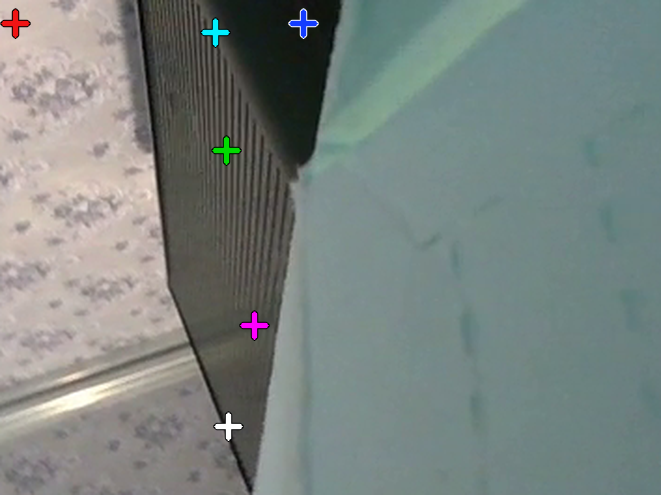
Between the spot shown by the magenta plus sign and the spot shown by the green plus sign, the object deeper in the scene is the spot shown by the magenta plus sign.
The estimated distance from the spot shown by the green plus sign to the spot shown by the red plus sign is 0.237 m.
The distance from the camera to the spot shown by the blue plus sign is 0.166 m.
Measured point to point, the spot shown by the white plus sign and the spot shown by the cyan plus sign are 0.253 m apart.
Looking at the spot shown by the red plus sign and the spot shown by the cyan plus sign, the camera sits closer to the spot shown by the cyan plus sign.
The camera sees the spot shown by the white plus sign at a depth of 0.384 m.
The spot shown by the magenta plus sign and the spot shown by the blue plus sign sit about 0.108 m from each other.
